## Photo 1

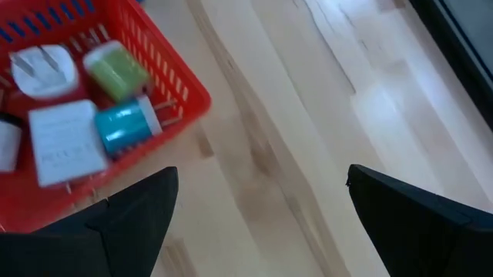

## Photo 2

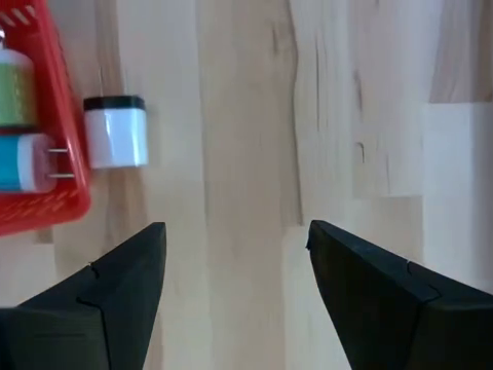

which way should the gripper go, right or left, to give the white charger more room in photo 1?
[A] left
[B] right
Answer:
B
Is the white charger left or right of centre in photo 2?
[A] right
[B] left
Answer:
B
